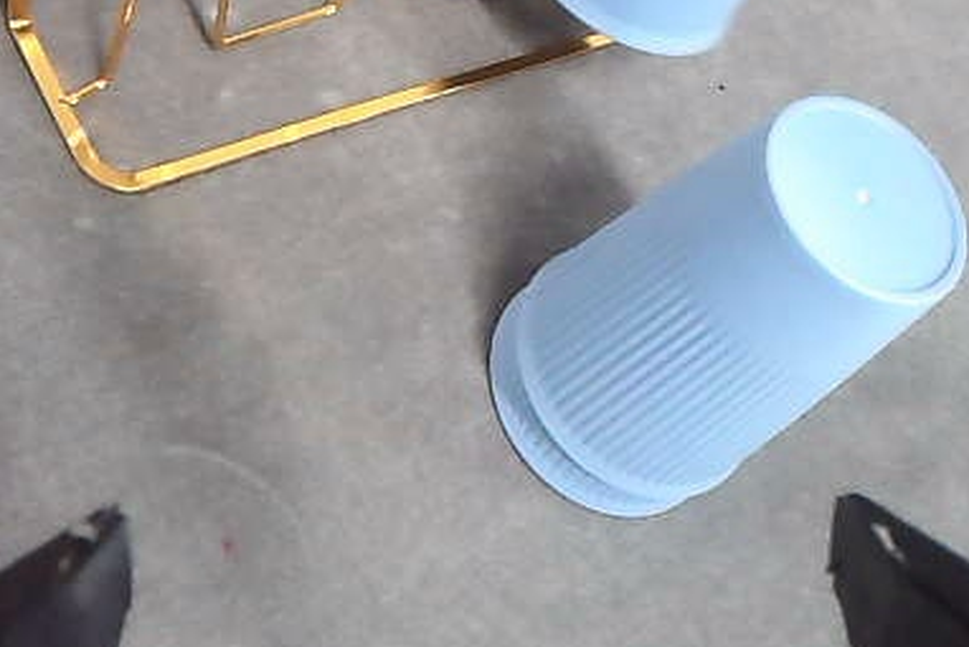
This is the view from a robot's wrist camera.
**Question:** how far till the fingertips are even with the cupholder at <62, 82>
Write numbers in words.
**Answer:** twenty-three centimetres

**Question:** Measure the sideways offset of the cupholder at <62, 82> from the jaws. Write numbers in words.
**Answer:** left: twelve centimetres

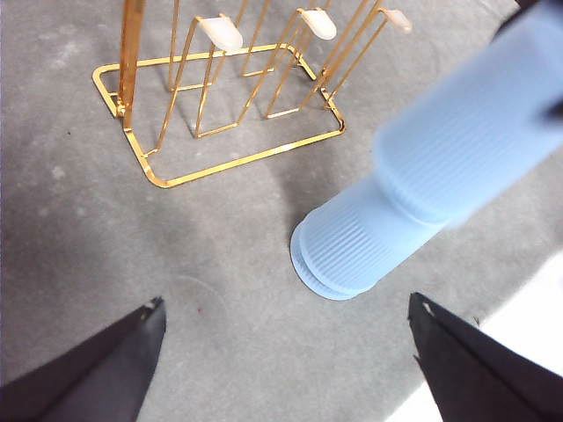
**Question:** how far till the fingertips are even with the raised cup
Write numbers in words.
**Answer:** ten centimetres

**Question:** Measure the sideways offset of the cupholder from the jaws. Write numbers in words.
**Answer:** left: six centimetres

